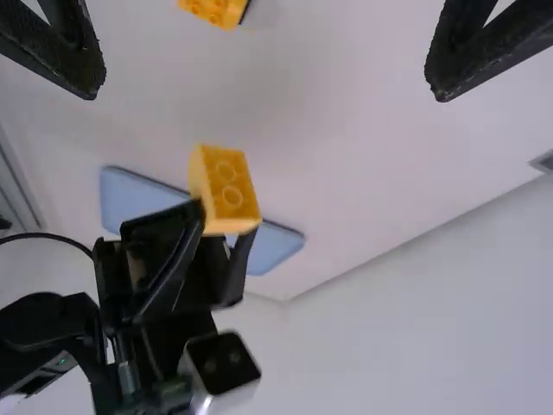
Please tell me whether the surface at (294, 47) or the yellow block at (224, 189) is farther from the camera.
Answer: surface at (294, 47)
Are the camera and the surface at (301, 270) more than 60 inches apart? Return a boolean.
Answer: False
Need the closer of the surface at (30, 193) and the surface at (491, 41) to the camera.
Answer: surface at (491, 41)
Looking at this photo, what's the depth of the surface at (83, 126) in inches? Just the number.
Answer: 18.6
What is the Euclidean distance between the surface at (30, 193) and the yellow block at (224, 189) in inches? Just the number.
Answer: 26.8
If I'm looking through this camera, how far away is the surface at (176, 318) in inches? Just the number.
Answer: 9.4
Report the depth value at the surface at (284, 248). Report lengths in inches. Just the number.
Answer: 26.6
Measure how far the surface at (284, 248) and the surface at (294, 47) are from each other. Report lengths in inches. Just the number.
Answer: 17.0
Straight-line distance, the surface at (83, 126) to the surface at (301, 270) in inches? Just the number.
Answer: 20.7
